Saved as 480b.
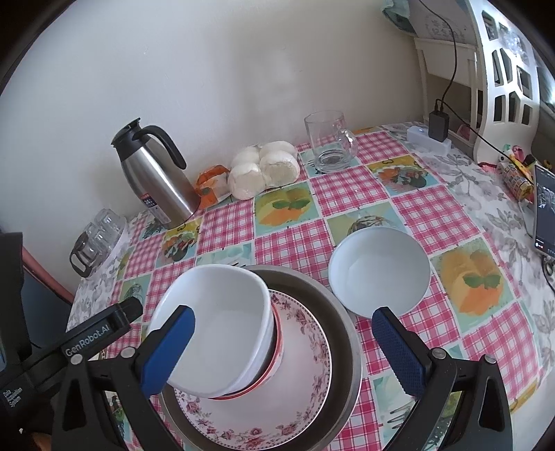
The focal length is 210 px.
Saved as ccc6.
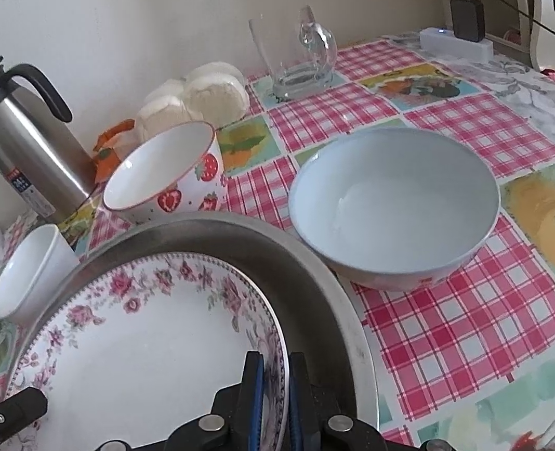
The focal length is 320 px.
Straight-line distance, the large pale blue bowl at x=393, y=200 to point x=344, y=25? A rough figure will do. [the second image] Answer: 0.51 metres
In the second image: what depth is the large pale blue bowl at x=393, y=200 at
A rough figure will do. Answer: 0.19 metres
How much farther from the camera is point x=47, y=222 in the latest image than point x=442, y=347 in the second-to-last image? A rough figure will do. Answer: 0.25 metres
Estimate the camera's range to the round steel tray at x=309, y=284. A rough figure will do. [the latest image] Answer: 0.13 metres
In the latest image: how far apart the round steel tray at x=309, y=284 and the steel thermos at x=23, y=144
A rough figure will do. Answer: 0.45 metres
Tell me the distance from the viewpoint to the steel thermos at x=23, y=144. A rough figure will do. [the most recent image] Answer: 0.34 metres
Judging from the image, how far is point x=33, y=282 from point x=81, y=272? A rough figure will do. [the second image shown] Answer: 0.08 metres
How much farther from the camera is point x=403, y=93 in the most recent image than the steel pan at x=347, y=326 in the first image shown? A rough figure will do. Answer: 0.15 metres
